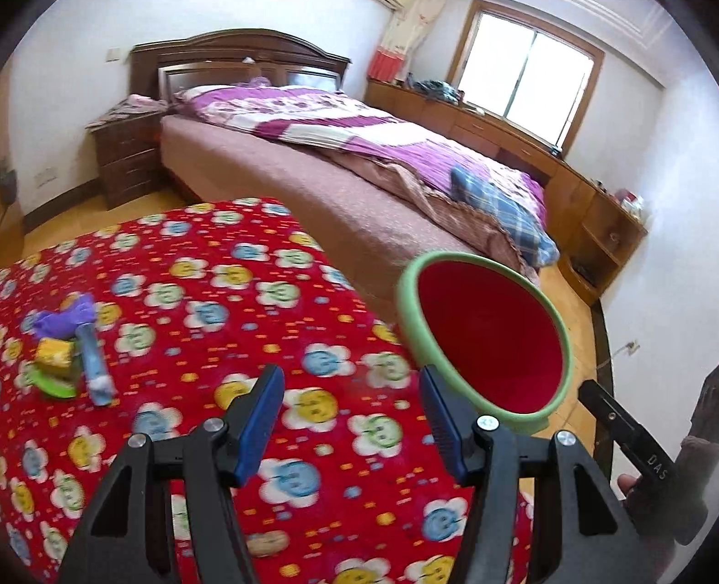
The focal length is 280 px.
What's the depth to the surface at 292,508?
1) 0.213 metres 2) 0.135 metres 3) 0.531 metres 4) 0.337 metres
2
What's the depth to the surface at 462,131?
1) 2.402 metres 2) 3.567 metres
1
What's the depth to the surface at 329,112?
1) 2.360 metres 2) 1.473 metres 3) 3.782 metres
2
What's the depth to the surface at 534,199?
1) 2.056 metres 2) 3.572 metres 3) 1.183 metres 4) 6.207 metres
3
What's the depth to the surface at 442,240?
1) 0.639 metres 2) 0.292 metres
1
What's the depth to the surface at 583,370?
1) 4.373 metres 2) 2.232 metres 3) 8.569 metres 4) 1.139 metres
4
